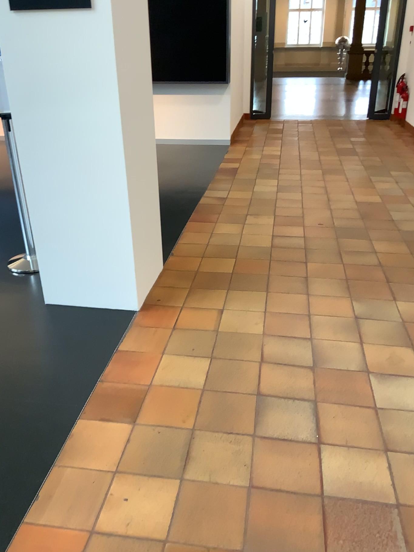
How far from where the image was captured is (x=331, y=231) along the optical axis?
4028mm

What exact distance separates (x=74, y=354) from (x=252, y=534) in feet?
4.30

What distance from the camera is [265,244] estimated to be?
377 centimetres

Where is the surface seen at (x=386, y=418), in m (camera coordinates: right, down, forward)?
(0.76, 0.60, 2.06)

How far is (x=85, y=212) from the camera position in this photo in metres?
2.64

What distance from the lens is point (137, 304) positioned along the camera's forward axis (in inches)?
116

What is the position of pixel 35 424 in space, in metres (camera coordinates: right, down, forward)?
(-0.72, 0.62, 2.04)

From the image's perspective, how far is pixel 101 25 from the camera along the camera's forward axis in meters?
2.21

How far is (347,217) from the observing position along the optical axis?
14.2ft

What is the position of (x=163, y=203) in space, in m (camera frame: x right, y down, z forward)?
(-0.42, -0.69, 4.63)

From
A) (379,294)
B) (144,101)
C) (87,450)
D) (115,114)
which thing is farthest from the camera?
(379,294)

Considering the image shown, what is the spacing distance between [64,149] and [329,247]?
2.13 m

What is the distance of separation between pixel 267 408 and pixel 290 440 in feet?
0.66

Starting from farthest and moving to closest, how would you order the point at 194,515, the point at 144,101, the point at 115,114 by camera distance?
the point at 144,101
the point at 115,114
the point at 194,515

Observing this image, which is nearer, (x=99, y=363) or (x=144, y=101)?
(x=99, y=363)

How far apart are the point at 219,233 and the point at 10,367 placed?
2.09 m

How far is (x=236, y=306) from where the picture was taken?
2928mm

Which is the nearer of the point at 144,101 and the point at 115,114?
the point at 115,114

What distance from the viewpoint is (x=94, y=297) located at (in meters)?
2.87

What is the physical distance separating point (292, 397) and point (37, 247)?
165 centimetres

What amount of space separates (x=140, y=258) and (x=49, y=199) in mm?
639

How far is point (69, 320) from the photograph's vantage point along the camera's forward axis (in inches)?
111

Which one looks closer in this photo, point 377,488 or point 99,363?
point 377,488
